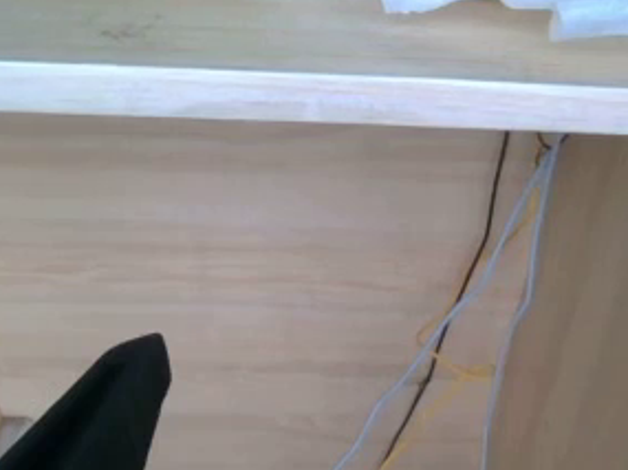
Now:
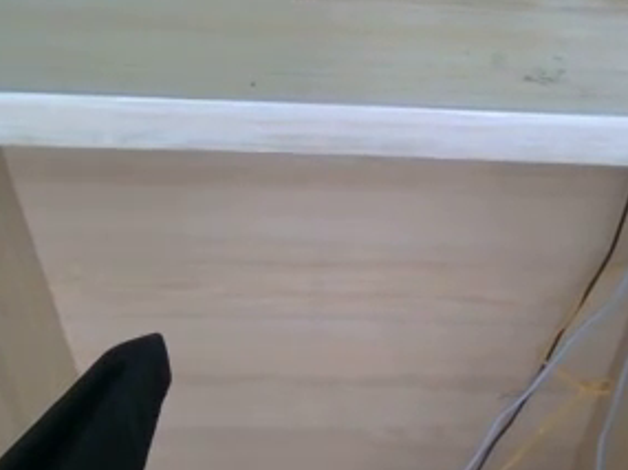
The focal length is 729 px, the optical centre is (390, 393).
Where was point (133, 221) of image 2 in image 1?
[4, 202]
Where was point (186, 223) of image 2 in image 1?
[56, 204]
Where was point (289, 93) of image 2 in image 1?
out of view
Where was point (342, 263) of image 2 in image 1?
[218, 246]
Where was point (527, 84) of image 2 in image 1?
[89, 33]
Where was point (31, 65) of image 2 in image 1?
out of view
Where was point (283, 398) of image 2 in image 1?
[180, 381]
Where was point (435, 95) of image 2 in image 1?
out of view
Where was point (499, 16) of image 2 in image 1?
out of view
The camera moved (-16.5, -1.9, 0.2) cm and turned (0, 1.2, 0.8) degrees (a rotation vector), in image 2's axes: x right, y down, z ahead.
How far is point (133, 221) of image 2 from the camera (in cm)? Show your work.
Same point in image 1: (4, 202)
Lens distortion: small
With the camera's turn undone = (4, 202) rotated by (0, -1.2, -0.8) degrees = (-18, 205)
Disparity in x = -18 - 133 = -151 px
Pixels from centre = -18 - 390 = -408 px
Depth = (focal length · move right - pixels from centre · move ahead) / disparity = (729 · (-16.5) - (-408) · 0.2) / (-151) = (-12028.5 - (-81.6)) / (-151) = -11946.9 / (-151) = 79.1 cm
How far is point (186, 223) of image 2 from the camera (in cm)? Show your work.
Same point in image 1: (56, 204)
Lens distortion: small
With the camera's turn undone = (56, 204) rotated by (0, -1.2, -0.8) degrees = (35, 207)
Disparity in x = 35 - 186 = -151 px
Pixels from centre = 35 - 390 = -355 px
Depth = (focal length · move right - pixels from centre · move ahead) / disparity = (729 · (-16.5) - (-355) · 0.2) / (-151) = (-12028.5 - (-71)) / (-151) = -11957.5 / (-151) = 79.2 cm
